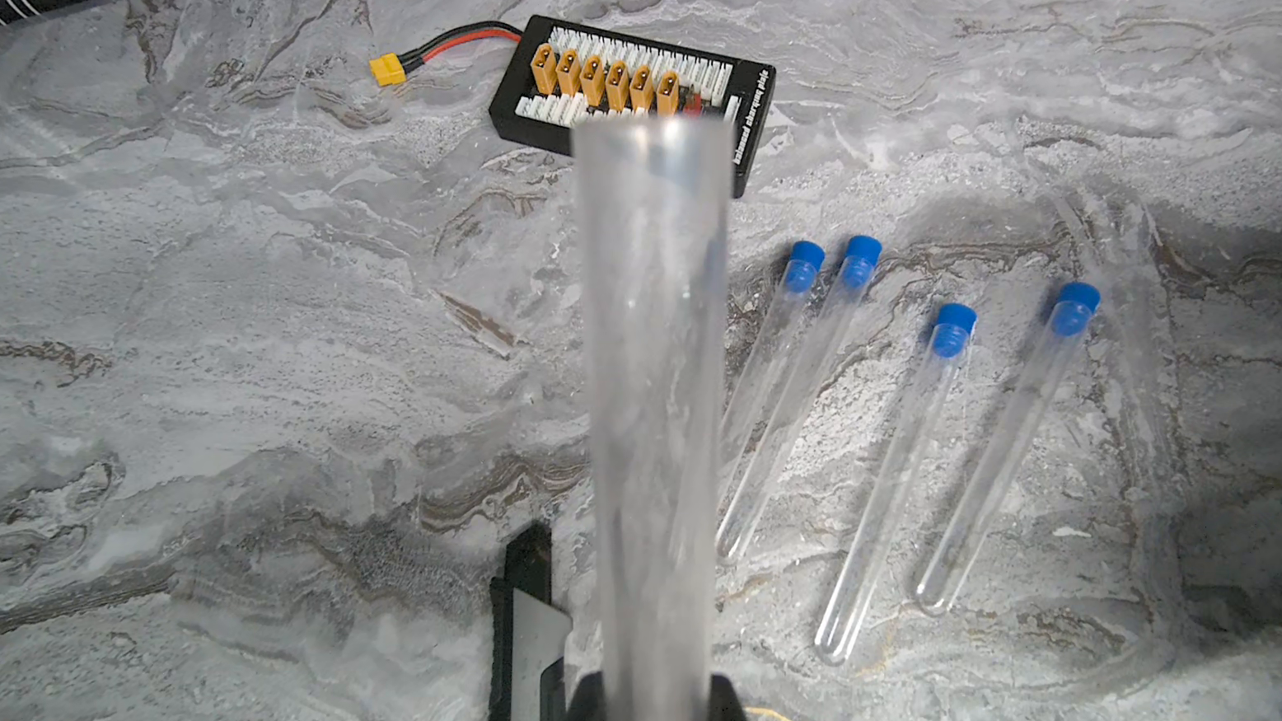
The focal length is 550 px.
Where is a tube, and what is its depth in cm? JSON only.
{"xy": [1041, 376], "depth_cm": 25.6}
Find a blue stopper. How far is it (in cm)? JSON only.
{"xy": [804, 264], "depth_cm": 26.5}
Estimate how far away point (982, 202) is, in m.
0.286
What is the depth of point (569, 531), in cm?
24.8
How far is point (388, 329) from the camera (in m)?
0.281
